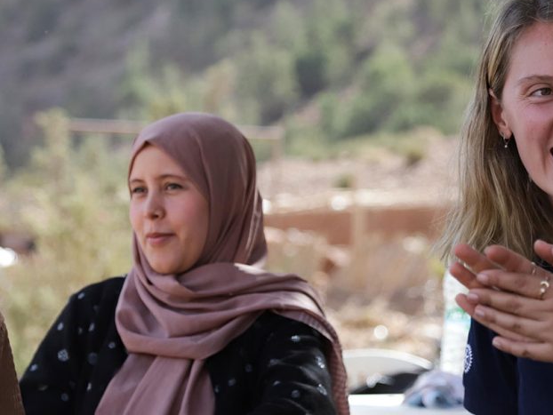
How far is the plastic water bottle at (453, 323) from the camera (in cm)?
361.1
